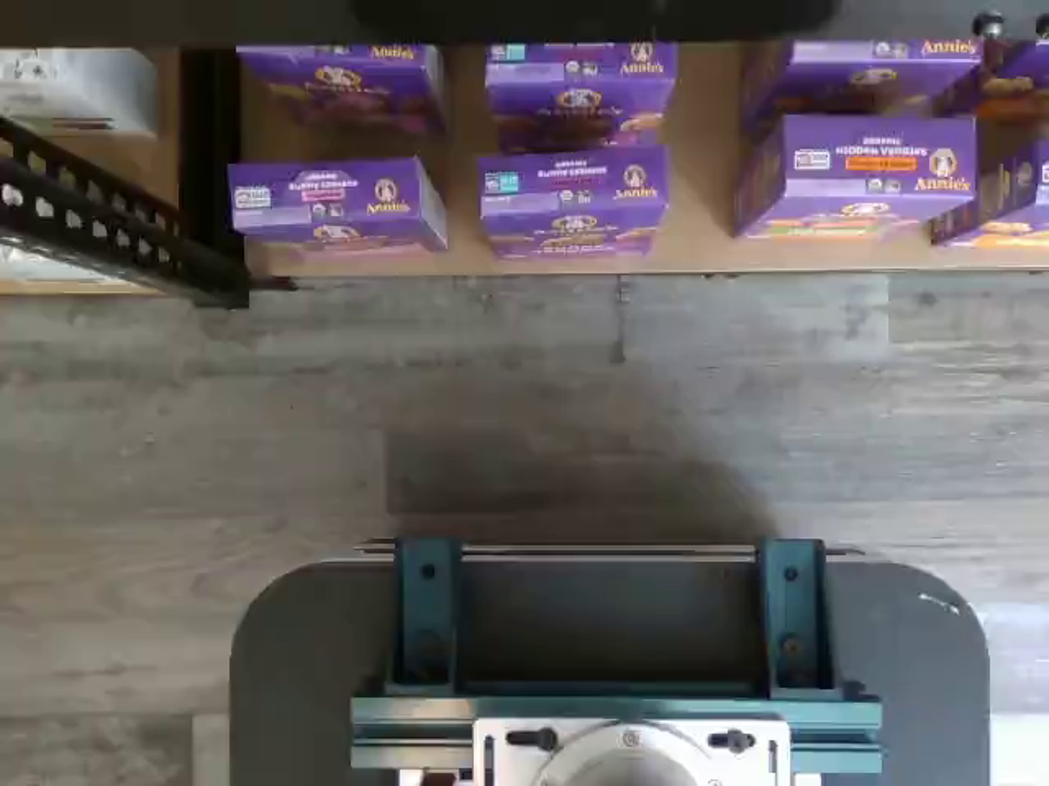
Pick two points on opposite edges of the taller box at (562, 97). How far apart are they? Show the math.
Physical size: about 13.7 cm
Opposite edges: (489, 98), (669, 96)
Size in pixels = sqrt((669 - 489)^2 + (98 - 96)^2) = 180 px
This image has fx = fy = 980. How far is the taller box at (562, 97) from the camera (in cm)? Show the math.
Depth = focal length * physical size / size in pixels = 980 * 13.7 / 180 = 74.6 cm
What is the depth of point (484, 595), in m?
0.678
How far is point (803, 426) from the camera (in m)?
0.992
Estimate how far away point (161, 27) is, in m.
0.330
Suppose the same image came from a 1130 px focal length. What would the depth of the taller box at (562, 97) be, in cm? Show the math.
Depth = focal length * physical size / size in pixels = 1130 * 13.7 / 180 = 86.0 cm
